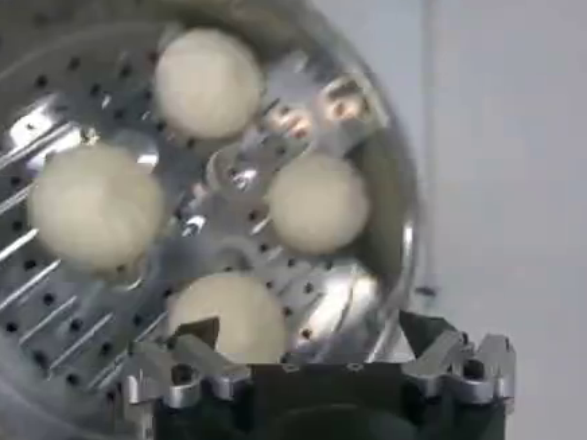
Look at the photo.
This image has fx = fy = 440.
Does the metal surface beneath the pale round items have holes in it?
Yes, the metal surface has holes in it.

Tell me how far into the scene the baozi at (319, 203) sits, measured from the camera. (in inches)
11.8 inches.

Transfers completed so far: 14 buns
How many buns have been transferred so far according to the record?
According to the record, 14 buns have been transferred so far.

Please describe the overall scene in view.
A round, shiny metal steamer with a perforated base holds several pale, rounded buns. The dark jaws of a gripper extend into view from the bottom edge. A plain, light-coloured surface lies to the right.

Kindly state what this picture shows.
The picture shows a gripper positioned over a perforated metal vessel containing pale, round, bun-like items.

